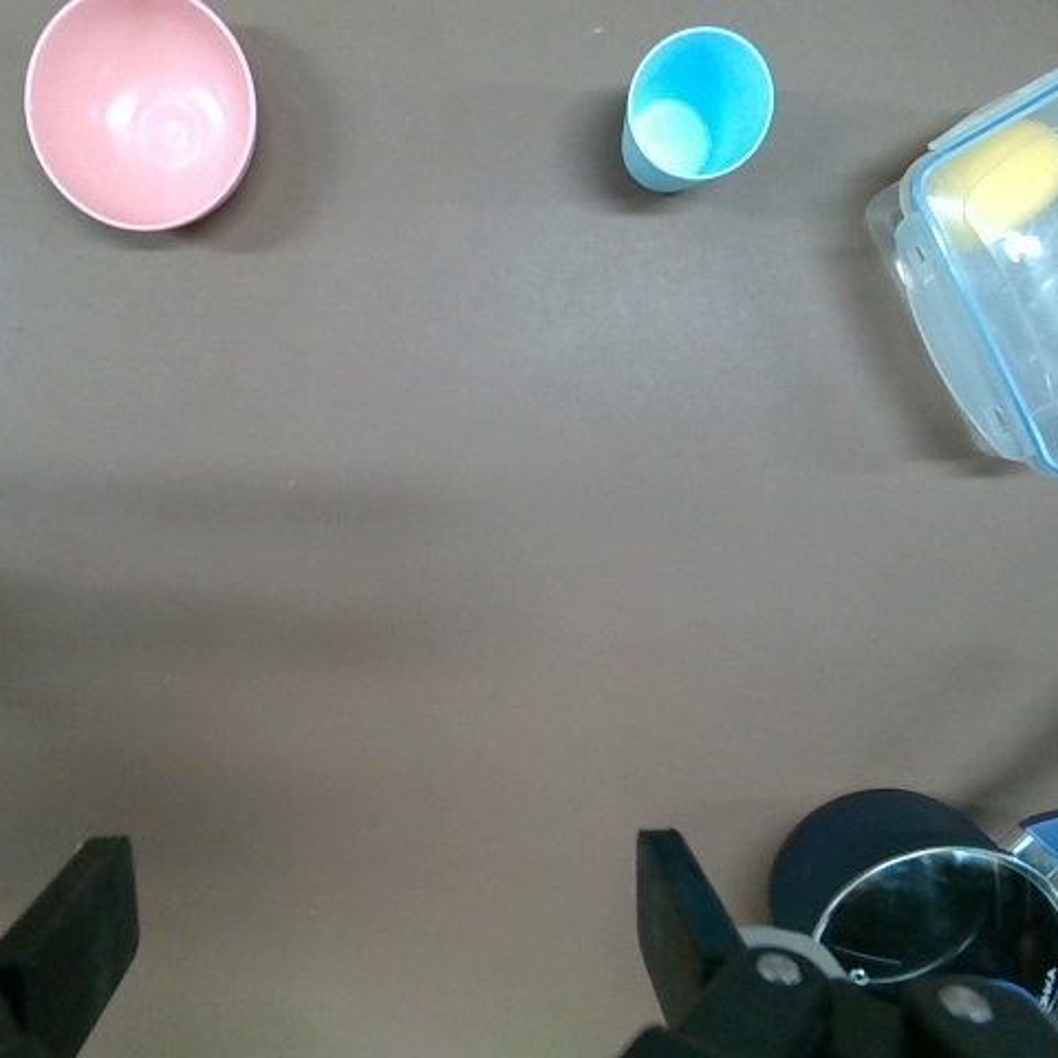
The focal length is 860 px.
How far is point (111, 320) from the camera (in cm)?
55.5
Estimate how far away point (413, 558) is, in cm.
57.5
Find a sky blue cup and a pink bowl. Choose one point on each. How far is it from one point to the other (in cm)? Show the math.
Sky blue cup: pixel (702, 87), depth ~ 49.2 cm
Pink bowl: pixel (139, 87), depth ~ 51.5 cm
Gap across the image ~ 33.5 cm
Depth gap = 51.5 - 49.2 = 2.3 cm
Distance = sqrt(gap across the image**2 + depth gap**2) = sqrt(33.5**2 + 2.3**2) = 33.6 cm
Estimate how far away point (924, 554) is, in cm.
56.2
